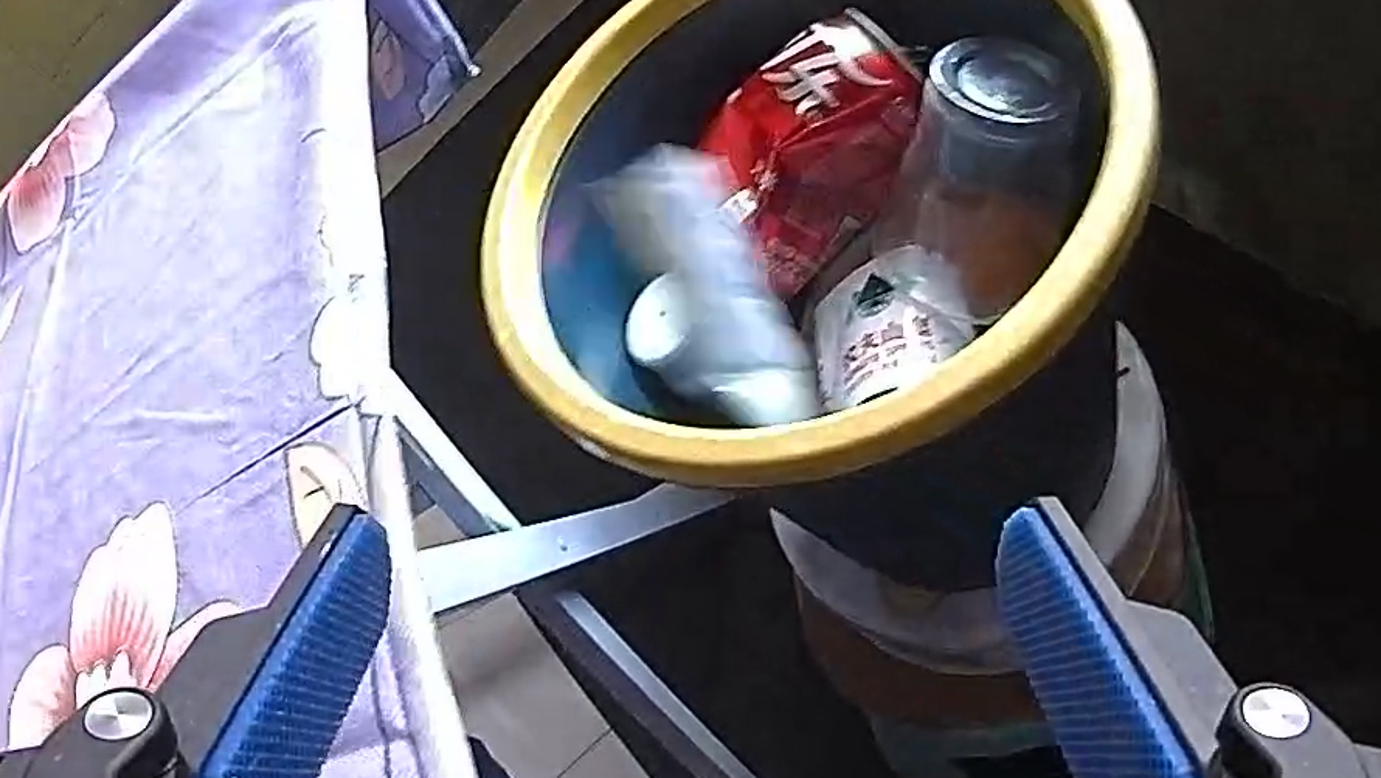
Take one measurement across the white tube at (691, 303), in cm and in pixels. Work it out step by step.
Physical size: about 6.1 cm
Opposite edges: (625, 335), (764, 268)
Size in pixels = sqrt((764 - 625)^2 + (335 - 268)^2) = 154 px
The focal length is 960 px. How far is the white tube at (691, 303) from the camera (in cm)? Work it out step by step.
Depth = focal length * physical size / size in pixels = 960 * 6.1 / 154 = 38.0 cm
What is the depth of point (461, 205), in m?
1.50
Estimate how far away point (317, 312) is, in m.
0.29
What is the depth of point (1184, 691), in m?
0.07
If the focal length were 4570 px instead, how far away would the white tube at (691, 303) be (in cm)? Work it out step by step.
Depth = focal length * physical size / size in pixels = 4570 * 6.1 / 154 = 181.0 cm
